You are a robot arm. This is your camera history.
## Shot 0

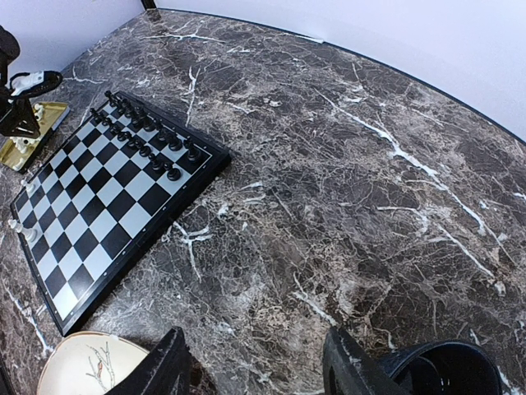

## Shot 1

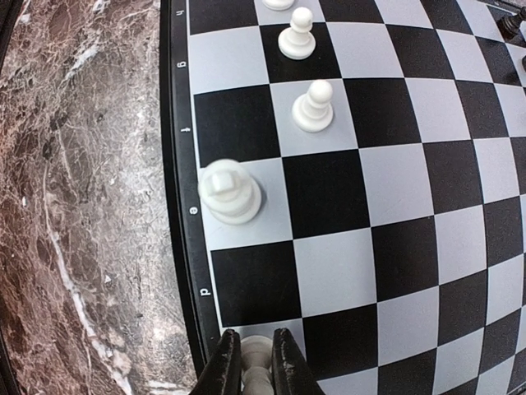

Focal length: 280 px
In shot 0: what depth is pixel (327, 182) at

289 mm.

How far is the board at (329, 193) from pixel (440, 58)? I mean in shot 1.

95 mm.

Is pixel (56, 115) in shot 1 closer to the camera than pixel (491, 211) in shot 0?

Yes.

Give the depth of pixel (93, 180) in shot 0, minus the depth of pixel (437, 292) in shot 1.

230 mm.

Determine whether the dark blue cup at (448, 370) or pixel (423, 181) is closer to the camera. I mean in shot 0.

The dark blue cup at (448, 370).

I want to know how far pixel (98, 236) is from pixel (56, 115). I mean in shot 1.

74 mm.

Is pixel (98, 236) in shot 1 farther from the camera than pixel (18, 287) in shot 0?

No.

